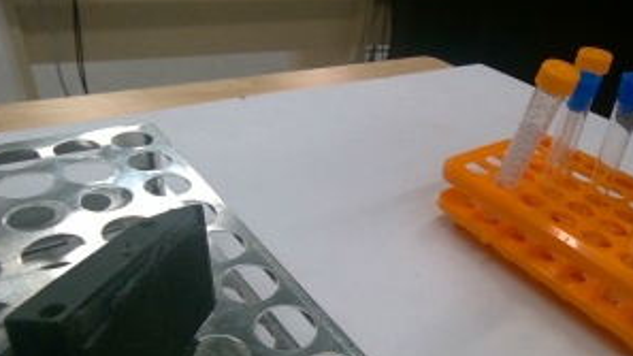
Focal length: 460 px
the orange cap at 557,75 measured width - 20 millimetres
